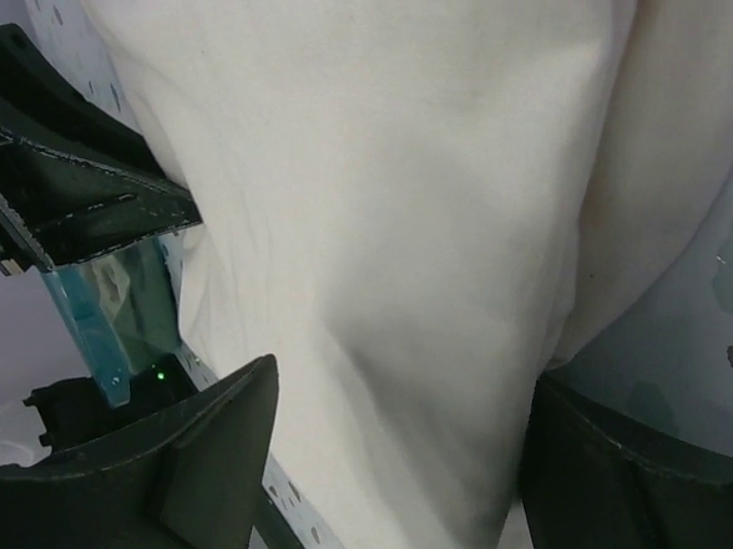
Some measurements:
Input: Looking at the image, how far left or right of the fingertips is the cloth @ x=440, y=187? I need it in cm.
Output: 1.1 to the right
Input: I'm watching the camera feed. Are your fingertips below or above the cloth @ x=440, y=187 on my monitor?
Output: below
